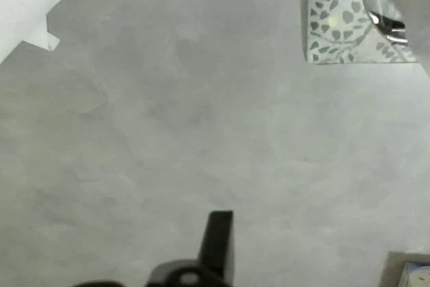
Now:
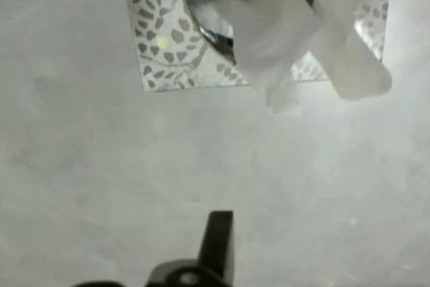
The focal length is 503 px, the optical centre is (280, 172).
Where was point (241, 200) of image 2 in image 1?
[348, 164]
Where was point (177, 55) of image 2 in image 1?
[343, 33]
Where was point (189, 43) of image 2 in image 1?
[357, 23]
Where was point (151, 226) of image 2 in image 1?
[261, 181]
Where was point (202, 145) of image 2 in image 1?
[319, 110]
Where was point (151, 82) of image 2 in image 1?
[315, 56]
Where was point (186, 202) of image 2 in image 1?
[297, 161]
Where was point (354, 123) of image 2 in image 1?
out of view
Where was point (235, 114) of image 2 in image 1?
[354, 82]
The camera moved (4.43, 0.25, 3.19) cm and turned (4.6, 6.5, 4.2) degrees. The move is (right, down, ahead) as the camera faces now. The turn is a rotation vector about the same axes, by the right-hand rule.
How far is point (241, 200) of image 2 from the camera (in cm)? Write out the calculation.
In image 1: (348, 164)
Lens distortion: small
Corrected for the turn = (348, 164) rotated by (-4.6, -6.5, -4.2) degrees = (291, 201)
Parallax in x = 291 - 241 = 50 px
Pixels from centre = 291 - 280 = 11 px
Depth = (focal length · move right - pixels from centre · move ahead) / parallax = (503 · 4.43 - 11 · 3.19) / 50 = (2228.29 - 35.09) / 50 = 2193.2 / 50 = 43.9 cm
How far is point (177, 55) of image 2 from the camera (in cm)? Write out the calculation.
In image 1: (343, 33)
Lens distortion: small
Corrected for the turn = (343, 33) rotated by (-4.6, -6.5, -4.2) degrees = (276, 74)
Parallax in x = 276 - 177 = 99 px
Pixels from centre = 276 - 280 = -4 px
Depth = (focal length · move right - pixels from centre · move ahead) / parallax = (503 · 4.43 - (-4) · 3.19) / 99 = (2228.29 - (-12.76)) / 99 = 2241.05 / 99 = 22.6 cm
